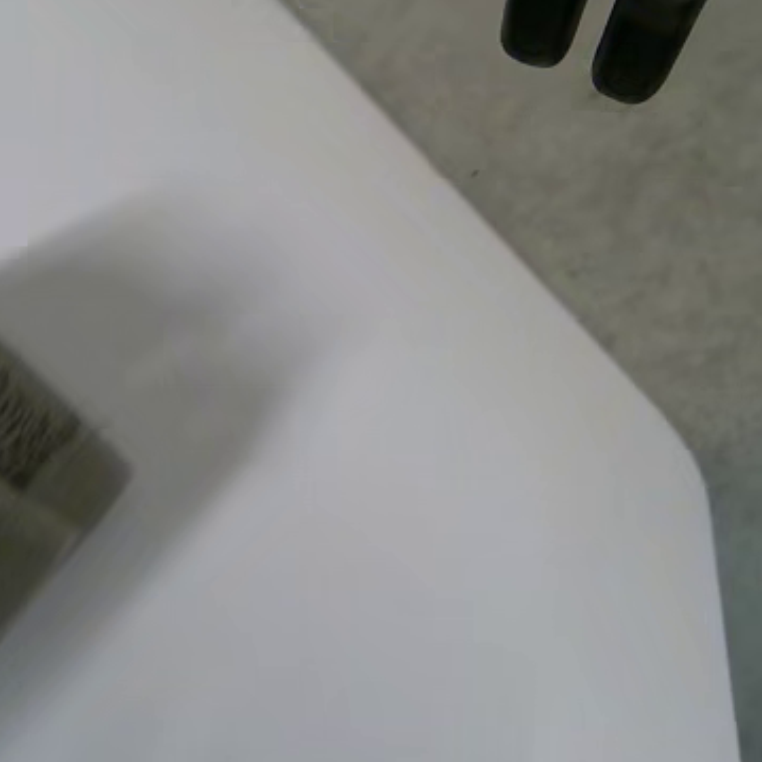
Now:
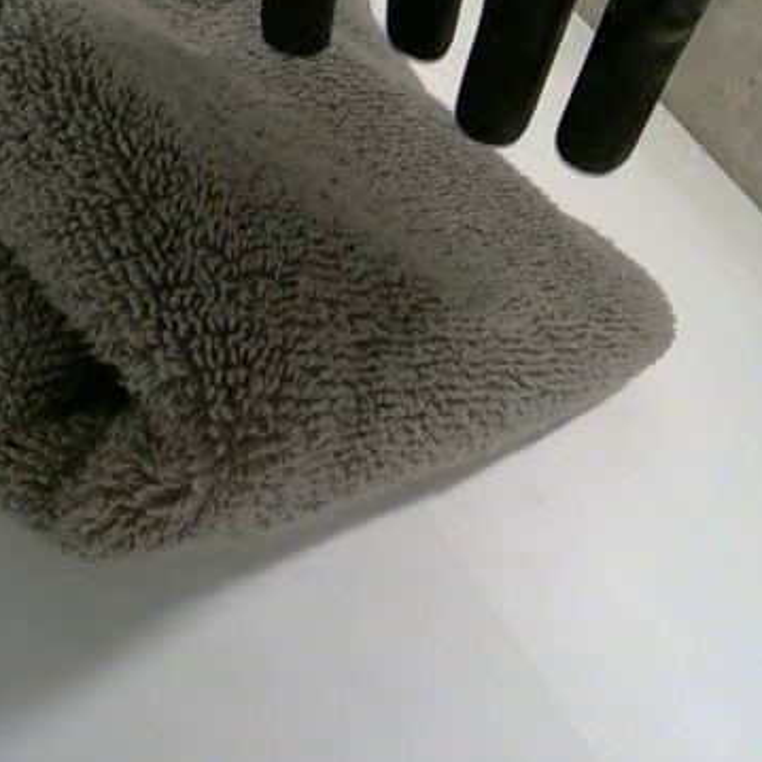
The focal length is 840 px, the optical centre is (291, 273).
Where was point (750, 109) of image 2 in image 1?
out of view
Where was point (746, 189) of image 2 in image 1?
out of view
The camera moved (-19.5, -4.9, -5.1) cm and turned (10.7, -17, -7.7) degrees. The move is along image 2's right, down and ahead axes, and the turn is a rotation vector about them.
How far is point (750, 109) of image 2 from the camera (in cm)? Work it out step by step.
Match in image 1: out of view, so can't triangulate
Estimated depth: about 62.3 cm
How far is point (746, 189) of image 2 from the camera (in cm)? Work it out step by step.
Match in image 1: out of view, so can't triangulate
Estimated depth: about 63.0 cm
